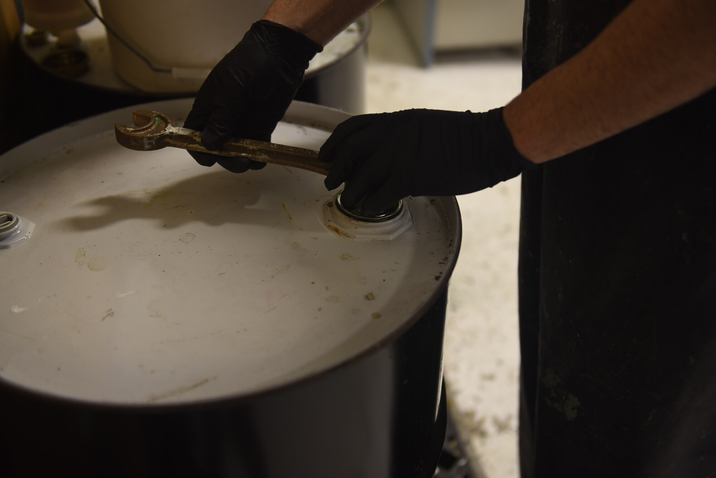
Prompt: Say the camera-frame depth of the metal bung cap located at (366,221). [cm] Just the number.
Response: 90.4

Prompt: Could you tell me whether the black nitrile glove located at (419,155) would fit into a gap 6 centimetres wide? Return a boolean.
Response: False

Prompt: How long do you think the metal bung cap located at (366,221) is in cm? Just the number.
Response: 9.7

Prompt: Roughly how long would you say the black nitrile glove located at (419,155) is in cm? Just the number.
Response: 22.0

